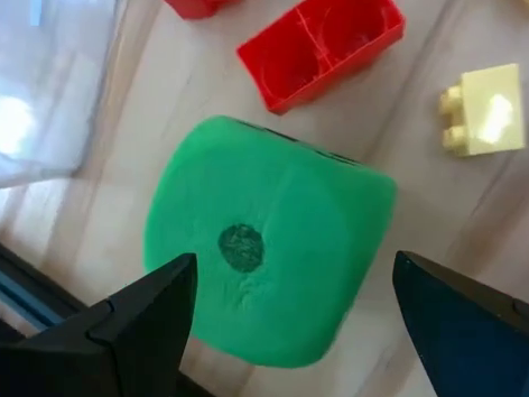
Which of the red brick at (319, 51) or the yellow brick at (483, 107) would come nearer the other if slid leftward in the camera's view?

The yellow brick.

Viewing this photo upside down, on which side of the yellow brick at (483, 107) does the red brick at (319, 51) appear: right or left?

Right.

